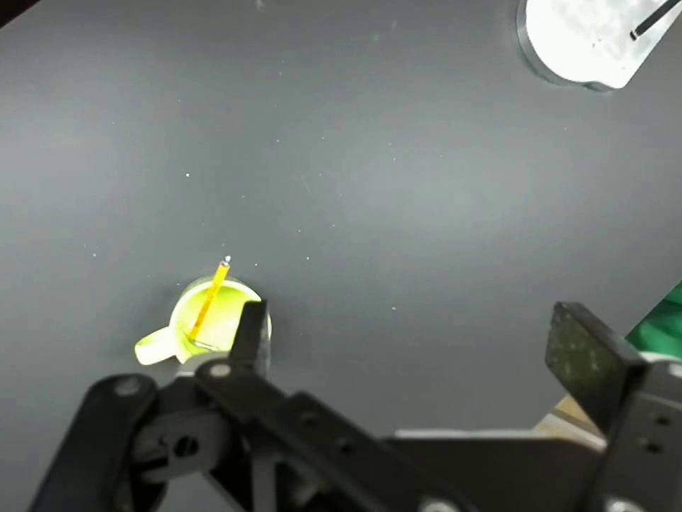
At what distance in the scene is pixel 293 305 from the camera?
555 mm

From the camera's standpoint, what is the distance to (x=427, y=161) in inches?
23.25

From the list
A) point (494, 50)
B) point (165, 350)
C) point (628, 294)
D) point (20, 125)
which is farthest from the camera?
point (628, 294)

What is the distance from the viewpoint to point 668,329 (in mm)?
760

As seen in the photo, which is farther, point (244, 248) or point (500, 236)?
point (500, 236)

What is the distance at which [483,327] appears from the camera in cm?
61.8

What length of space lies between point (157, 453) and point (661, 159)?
73.7 cm

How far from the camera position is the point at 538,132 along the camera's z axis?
0.627 meters

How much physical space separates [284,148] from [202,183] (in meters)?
0.093

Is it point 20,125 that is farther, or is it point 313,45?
point 313,45

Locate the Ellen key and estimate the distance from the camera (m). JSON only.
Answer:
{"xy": [209, 298], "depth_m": 0.485}

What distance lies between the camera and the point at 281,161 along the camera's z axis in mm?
546

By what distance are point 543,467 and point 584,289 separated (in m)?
0.621

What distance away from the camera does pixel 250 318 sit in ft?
0.459

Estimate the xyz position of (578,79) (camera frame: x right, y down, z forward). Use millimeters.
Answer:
(274, -205, 621)

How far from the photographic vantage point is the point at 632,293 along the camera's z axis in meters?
0.672

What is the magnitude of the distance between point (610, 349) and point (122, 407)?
113 millimetres

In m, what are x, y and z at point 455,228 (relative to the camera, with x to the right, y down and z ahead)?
(0.130, -0.031, 0.603)
